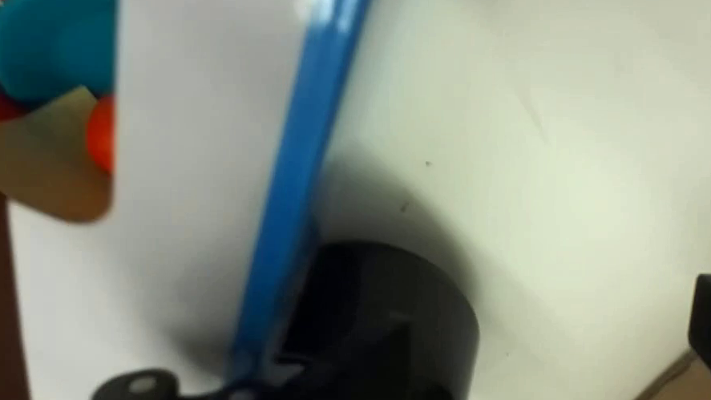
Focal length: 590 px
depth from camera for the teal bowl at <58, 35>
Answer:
The teal bowl at <58, 35> lies at roughly 0.238 metres from the camera.
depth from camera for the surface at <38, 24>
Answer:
The surface at <38, 24> lies at roughly 0.233 metres from the camera.
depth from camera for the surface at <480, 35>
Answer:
The surface at <480, 35> lies at roughly 0.231 metres from the camera.
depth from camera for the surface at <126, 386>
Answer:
The surface at <126, 386> lies at roughly 0.105 metres from the camera.
